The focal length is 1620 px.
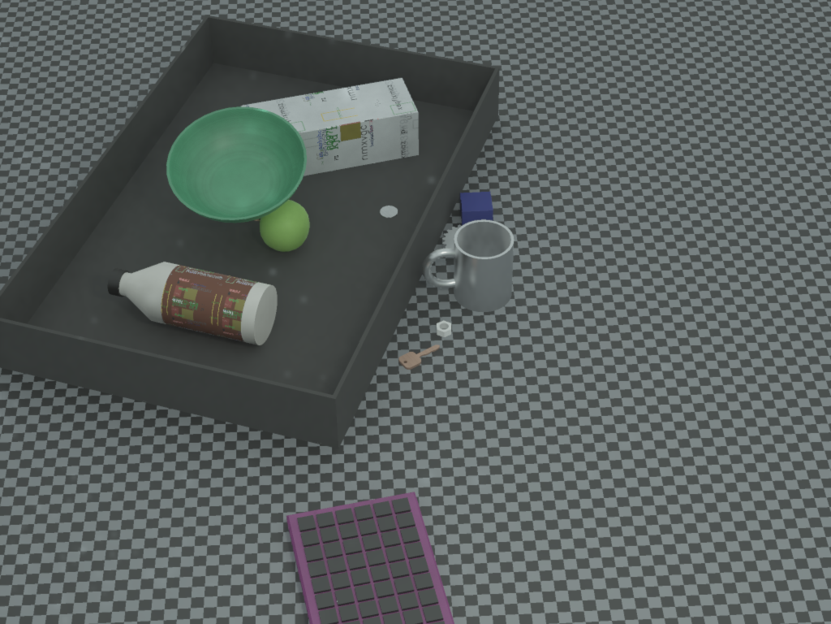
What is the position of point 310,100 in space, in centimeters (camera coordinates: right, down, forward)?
(-13.0, -26.1, 199.7)

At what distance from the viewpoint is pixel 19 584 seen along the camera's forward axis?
155.4 cm

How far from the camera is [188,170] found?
1887mm

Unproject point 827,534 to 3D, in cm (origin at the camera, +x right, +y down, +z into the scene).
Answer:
(40.3, 21.7, 158.8)

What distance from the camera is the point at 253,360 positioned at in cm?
176.6

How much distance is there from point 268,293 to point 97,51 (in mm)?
616

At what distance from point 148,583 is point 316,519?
17.3 cm

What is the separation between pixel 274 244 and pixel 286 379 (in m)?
0.194

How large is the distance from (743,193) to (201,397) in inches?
28.32

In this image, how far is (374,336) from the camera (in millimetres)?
1720

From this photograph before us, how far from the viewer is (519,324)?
1.806 metres

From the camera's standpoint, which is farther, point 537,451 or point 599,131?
point 599,131

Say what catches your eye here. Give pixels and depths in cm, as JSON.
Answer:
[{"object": "mug", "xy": [478, 266], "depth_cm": 177.5}, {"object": "bowl", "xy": [236, 164], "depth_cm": 190.6}]

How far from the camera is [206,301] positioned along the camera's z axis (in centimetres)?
174.9

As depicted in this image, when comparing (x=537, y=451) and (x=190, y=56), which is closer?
(x=537, y=451)

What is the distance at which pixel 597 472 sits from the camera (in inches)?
64.90

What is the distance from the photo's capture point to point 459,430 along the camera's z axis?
5.553 ft
